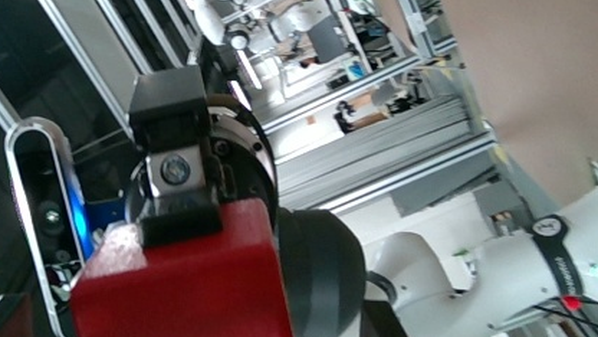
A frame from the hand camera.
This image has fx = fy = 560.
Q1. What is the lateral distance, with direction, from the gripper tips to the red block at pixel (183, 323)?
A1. Left: 0.3cm.

